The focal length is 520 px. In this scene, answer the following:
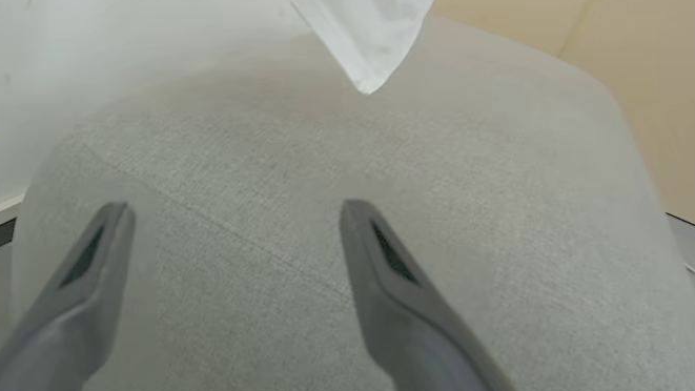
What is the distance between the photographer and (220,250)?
1.128 feet

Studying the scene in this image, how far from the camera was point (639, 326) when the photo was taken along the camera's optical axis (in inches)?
15.32

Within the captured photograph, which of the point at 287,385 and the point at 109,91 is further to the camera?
the point at 109,91

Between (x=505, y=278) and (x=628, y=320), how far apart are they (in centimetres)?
8.5

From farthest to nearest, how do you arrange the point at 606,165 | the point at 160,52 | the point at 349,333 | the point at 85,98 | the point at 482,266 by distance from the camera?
1. the point at 160,52
2. the point at 85,98
3. the point at 606,165
4. the point at 482,266
5. the point at 349,333

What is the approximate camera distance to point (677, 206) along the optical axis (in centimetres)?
161.2

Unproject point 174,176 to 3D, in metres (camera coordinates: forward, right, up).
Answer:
(0.364, -0.127, 0.014)

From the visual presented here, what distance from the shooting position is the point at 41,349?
0.07 meters

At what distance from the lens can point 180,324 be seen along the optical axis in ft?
1.14

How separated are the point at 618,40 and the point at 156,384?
1476 millimetres

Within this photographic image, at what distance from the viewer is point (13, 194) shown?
62.9cm

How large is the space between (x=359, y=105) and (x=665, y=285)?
278mm

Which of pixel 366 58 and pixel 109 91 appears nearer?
pixel 366 58

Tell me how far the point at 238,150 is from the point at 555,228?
252 millimetres

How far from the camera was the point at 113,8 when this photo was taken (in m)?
0.65

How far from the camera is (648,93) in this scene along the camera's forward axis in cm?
151.1

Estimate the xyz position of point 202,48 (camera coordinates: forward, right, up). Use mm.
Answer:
(925, -268, 278)
